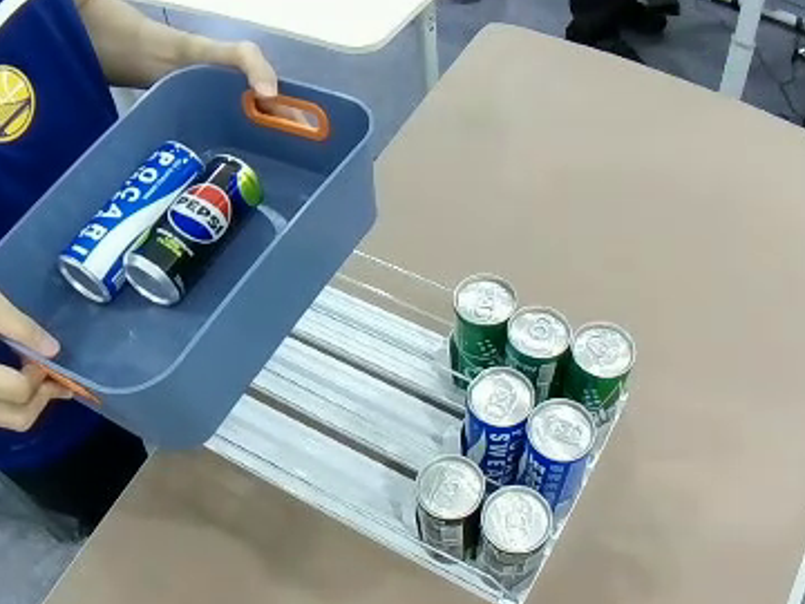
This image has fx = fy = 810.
**If the robot must leave behind whichever item appears nearer the bottom of the photo, which of the blue-and-white can at pixel 557,426 or the blue can at pixel 90,262 does it take?**
the blue can

**To grab the blue can at pixel 90,262, should the gripper move toward the left or right side of the image?**
left

**Asked to hand over the right-hand one of the two as seen in the picture, which would you give, the blue-and-white can at pixel 557,426 or the blue can at pixel 90,262?**
the blue-and-white can

**If rows were numbered upward starting from the bottom edge, which of the blue can at pixel 90,262 or the blue-and-white can at pixel 557,426 would be in a lower-numbered row?**
the blue-and-white can

**In a Ken Burns effect going from the blue-and-white can at pixel 557,426 to the black can at pixel 220,200, does the view drift right or left?**
left

**Suppose the arm on whichever side of the frame is closer handles the black can at pixel 220,200. Is that the right-side arm?**
no

